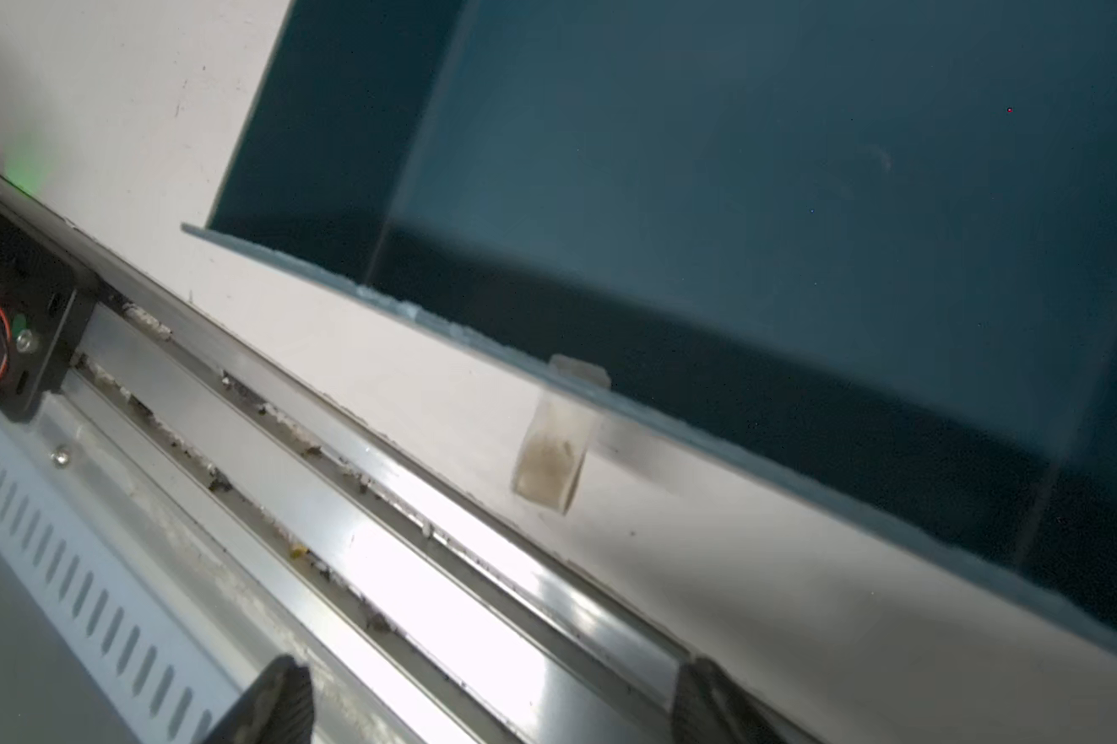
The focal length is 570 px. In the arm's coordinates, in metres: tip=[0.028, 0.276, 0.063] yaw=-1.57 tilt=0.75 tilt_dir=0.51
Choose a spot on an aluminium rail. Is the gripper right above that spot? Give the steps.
Aluminium rail: pixel (436, 581)
Going straight down, the gripper lands at: (572, 614)
Offset right in the image ≈ -0.040 m
Offset up in the image ≈ 0.005 m
Image right, in the arm's axes = (cos(yaw), sin(yaw)) = (cos(-1.57), sin(-1.57)) = (0.001, -1.000)
Image up, in the arm's axes = (-sin(yaw), cos(yaw)) = (1.000, 0.001)
Move = offset right · image right + offset up · image up = -0.040 · (0.001, -1.000) + 0.005 · (1.000, 0.001) = (0.005, 0.040) m
New position = tip + move = (0.028, 0.276) + (0.005, 0.040) = (0.033, 0.316) m
Length of the move = √(0.005² + 0.040²) = 0.040 m
Lined up (within 0.02 m)? 0.040 ≥ 0.02, so no
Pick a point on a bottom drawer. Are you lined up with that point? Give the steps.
Bottom drawer: pixel (849, 126)
Going straight down, the gripper lands at: (572, 614)
Offset right in the image ≈ 0.070 m
Offset up in the image ≈ 0.110 m
Image right, in the arm's axes = (cos(yaw), sin(yaw)) = (cos(-1.57), sin(-1.57)) = (0.001, -1.000)
Image up, in the arm's axes = (-sin(yaw), cos(yaw)) = (1.000, 0.001)
Move = offset right · image right + offset up · image up = 0.070 · (0.001, -1.000) + 0.110 · (1.000, 0.001) = (0.110, -0.070) m
New position = tip + move = (0.028, 0.276) + (0.110, -0.070) = (0.138, 0.206) m
Length of the move = √(0.110² + (-0.070)²) = 0.130 m
Lined up (within 0.02 m)? 0.130 ≥ 0.02, so no
